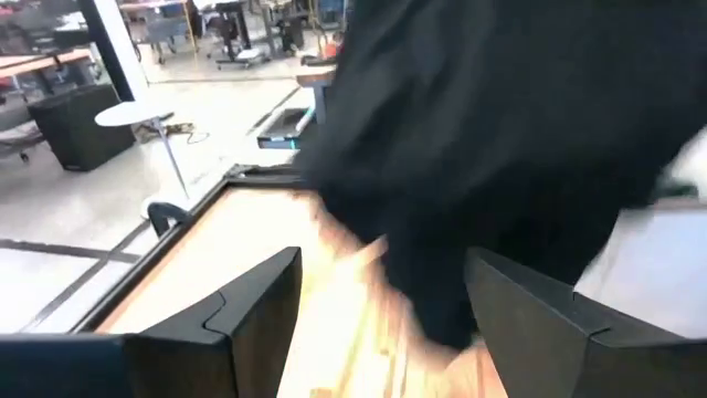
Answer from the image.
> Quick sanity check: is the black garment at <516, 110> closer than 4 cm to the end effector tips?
Nope
